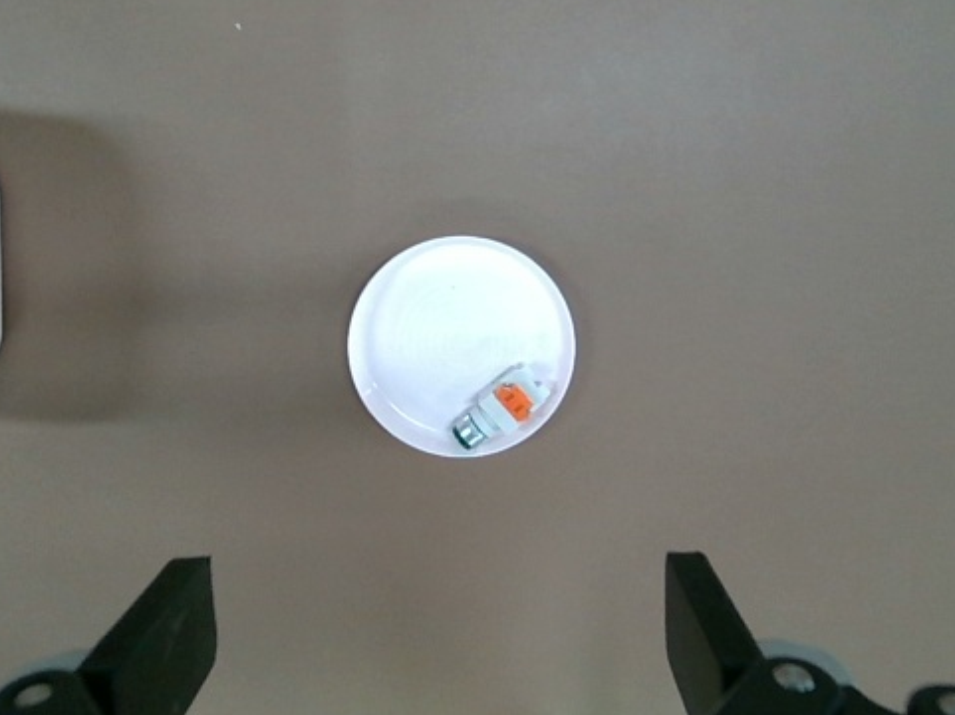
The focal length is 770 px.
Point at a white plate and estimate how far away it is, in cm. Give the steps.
Position in the image: (429, 316)
Edge pixels: (348, 347), (574, 347)
Apparent span = 574 - 348 = 226 px
True span ~ 18.5 cm
Distance from the camera = focal length * true span / apparent span = 770 * 18.5 / 226 = 63.0 cm
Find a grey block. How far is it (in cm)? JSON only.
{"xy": [501, 412], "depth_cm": 62.5}
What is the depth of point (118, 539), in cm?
66.5
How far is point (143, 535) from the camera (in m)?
0.665
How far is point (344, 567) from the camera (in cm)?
67.1
